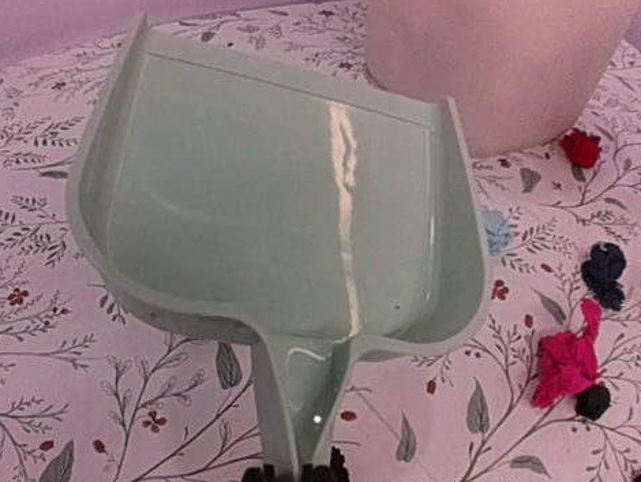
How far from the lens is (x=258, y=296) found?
0.150 m

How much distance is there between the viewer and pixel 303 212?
0.549 ft

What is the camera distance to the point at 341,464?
8.29 inches

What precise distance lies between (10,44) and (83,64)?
4.84 inches

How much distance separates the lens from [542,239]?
1.043 feet

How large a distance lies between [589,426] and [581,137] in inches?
9.93

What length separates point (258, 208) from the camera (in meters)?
0.162

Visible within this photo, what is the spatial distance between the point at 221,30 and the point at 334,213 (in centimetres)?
38.8

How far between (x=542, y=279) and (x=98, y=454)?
29.3cm

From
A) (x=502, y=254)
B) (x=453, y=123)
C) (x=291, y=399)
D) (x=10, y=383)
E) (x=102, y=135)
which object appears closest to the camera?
(x=291, y=399)

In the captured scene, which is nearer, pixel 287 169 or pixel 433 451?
pixel 287 169

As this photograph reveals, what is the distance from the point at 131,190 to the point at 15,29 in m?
0.454

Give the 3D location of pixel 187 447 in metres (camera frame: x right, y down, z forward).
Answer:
(-0.066, 0.104, 0.212)

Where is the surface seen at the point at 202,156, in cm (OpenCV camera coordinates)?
(-4.2, -3.1, 16.2)

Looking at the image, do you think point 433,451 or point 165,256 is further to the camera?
point 433,451

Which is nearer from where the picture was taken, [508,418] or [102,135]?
[102,135]

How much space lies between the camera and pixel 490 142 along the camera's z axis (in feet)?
1.144

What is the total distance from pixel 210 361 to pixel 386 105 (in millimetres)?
160

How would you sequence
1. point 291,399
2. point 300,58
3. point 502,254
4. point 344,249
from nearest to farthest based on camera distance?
point 291,399, point 344,249, point 502,254, point 300,58

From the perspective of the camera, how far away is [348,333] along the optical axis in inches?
6.14

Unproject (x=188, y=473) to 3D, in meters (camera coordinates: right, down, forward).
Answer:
(-0.064, 0.115, 0.204)

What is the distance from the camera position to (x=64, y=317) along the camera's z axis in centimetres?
24.9

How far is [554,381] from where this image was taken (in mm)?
225
